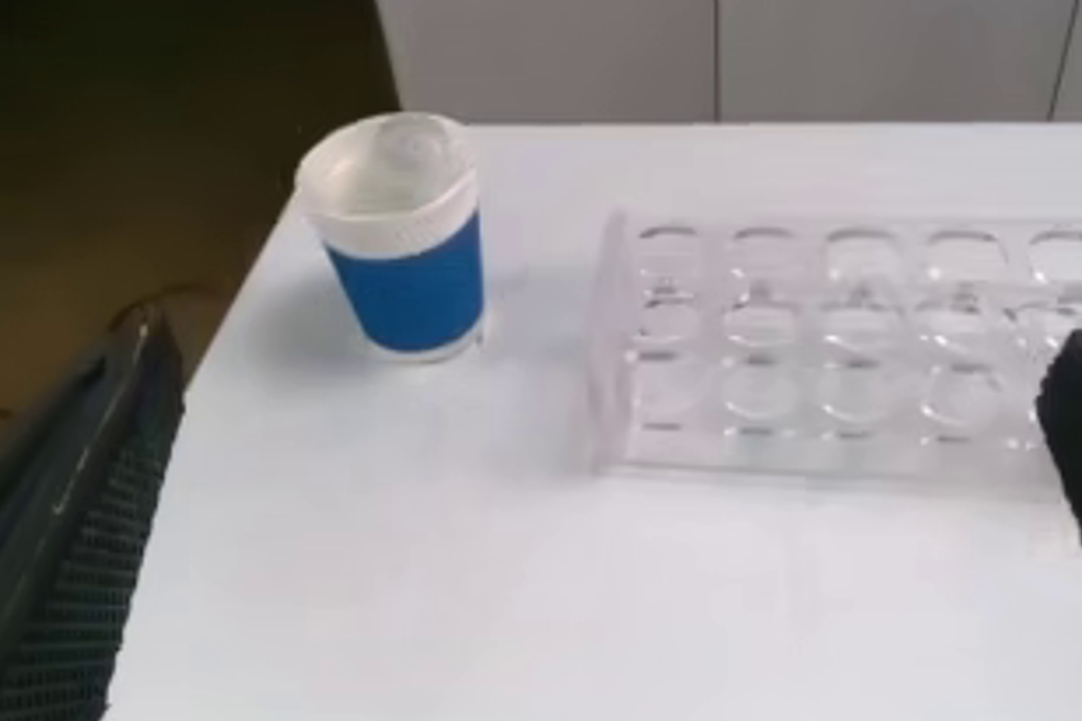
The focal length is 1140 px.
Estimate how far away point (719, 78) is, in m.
1.393
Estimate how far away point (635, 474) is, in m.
0.459
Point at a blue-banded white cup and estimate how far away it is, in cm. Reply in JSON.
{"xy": [390, 176], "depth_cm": 48.3}
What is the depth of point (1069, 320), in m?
0.395
